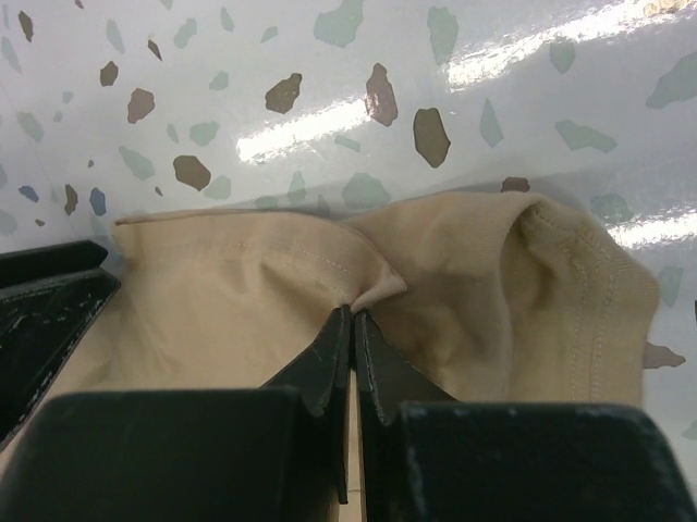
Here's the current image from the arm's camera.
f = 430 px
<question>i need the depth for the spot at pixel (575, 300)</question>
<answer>Approx. 148 millimeters.</answer>
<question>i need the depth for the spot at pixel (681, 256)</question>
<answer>Approx. 136 millimeters.</answer>
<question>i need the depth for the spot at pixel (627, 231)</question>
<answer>Approx. 139 millimeters.</answer>
